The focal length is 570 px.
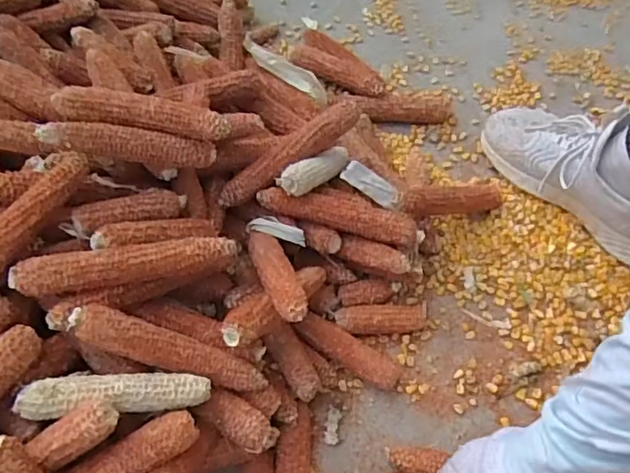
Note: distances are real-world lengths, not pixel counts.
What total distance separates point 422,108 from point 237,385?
44.1 cm

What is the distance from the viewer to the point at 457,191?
0.638 metres

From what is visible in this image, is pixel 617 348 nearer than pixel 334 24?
Yes

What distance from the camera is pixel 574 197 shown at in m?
0.658

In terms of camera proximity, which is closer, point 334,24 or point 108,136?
point 108,136

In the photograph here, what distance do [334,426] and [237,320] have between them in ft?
0.535

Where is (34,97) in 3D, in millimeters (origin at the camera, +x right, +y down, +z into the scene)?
(-279, -138, 571)

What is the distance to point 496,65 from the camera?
32.34 inches

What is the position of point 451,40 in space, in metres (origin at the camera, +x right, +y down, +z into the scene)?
(0.205, -0.294, 0.863)

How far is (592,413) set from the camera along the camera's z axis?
0.372 m

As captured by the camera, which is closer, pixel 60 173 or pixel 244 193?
pixel 60 173

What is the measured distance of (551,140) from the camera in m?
0.650

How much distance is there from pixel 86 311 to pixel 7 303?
0.231 feet

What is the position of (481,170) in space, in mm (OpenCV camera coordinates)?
(209, -82, 721)

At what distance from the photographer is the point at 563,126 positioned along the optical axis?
0.649 metres

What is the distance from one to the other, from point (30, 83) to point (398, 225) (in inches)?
15.79

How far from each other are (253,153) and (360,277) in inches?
7.02

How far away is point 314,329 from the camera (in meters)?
0.595

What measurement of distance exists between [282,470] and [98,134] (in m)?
0.345

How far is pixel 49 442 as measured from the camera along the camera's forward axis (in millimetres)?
412

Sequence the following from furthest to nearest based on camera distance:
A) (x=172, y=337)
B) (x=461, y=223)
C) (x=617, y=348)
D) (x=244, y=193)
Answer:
(x=461, y=223), (x=244, y=193), (x=172, y=337), (x=617, y=348)

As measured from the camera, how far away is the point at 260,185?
1.950 feet

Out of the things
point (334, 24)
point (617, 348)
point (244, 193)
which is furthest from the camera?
point (334, 24)
